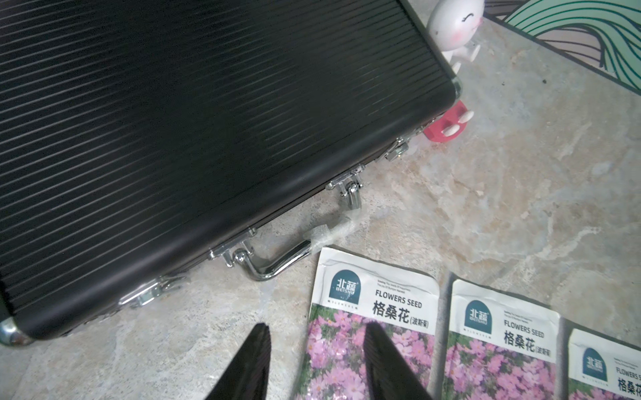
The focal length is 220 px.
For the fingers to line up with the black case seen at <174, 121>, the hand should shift 0.085 m to the left.
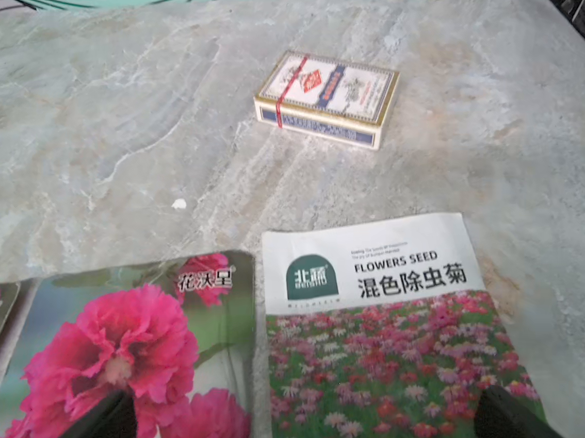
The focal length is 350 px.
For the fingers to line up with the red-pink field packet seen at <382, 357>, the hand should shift 0.039 m to the right.
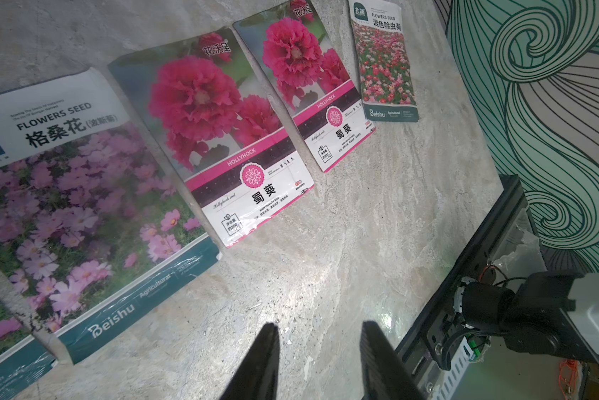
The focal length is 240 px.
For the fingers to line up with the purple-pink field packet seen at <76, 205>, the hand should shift 0.181 m to the left.
